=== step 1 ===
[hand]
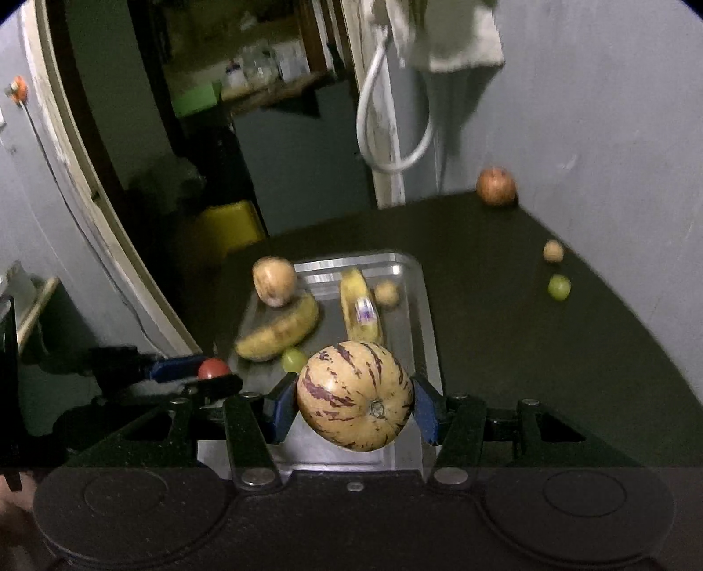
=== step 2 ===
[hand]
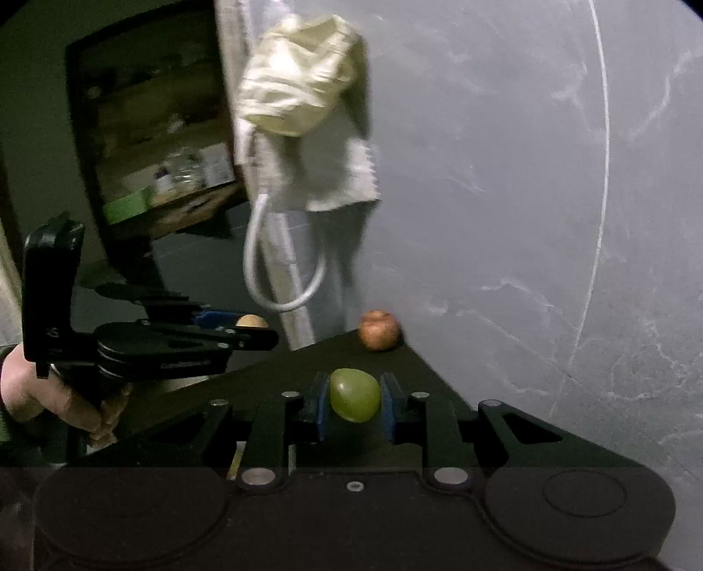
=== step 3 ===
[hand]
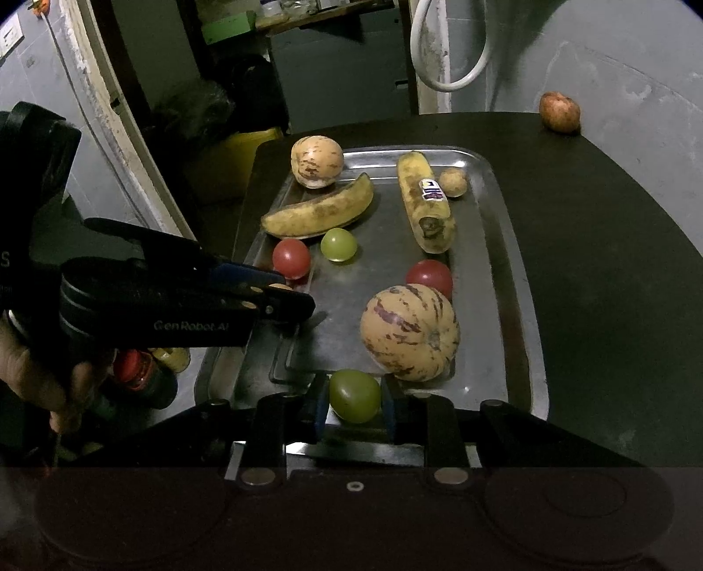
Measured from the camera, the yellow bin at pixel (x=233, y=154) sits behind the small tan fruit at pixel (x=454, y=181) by 118 cm.
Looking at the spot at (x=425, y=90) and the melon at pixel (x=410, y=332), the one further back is the spot at (x=425, y=90).
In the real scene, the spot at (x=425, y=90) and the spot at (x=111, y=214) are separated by 85 cm, point to point.
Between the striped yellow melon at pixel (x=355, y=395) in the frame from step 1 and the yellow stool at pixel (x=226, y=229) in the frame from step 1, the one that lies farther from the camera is the yellow stool.
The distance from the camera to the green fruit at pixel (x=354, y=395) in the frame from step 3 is 14 cm.
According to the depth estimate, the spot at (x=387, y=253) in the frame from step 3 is 25 cm from the camera.
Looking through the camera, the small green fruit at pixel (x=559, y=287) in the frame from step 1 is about 32 cm away.
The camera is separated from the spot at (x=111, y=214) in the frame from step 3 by 68 cm.
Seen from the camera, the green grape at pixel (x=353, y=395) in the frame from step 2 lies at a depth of 14 cm.
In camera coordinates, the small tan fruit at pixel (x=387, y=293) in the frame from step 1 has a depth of 34 cm.
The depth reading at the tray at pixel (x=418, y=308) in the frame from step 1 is 33 cm.
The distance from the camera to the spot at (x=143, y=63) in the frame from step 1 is 115 cm.
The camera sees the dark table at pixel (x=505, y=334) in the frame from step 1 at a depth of 31 cm.
